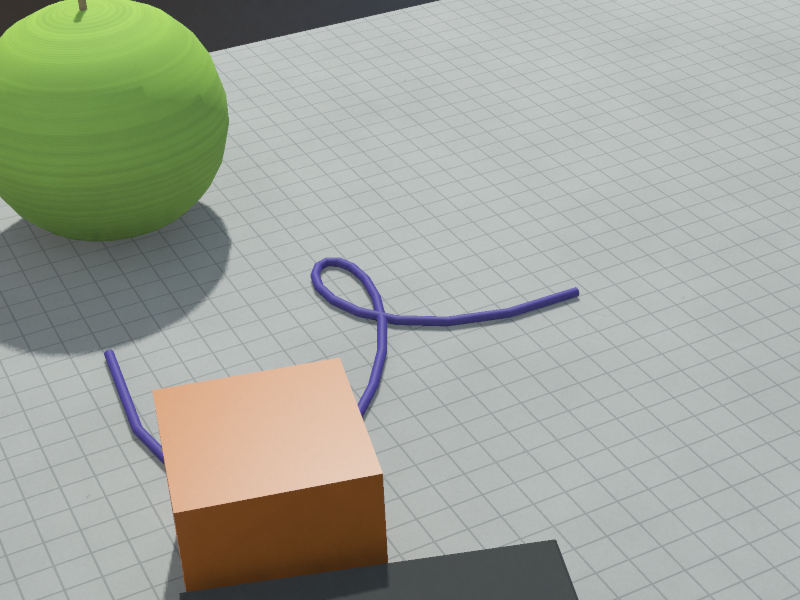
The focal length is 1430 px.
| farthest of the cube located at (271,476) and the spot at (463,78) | the spot at (463,78) |
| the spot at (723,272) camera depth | 0.45 m |
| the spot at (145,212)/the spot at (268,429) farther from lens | the spot at (145,212) |
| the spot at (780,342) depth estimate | 0.42 m |
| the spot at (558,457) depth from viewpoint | 0.38 m |
